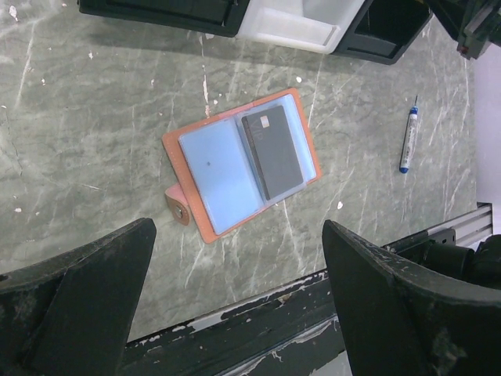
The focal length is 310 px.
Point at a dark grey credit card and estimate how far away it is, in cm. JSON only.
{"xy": [268, 136], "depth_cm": 30.7}
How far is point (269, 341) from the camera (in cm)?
32.7
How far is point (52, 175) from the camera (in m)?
0.21
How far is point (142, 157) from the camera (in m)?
0.25
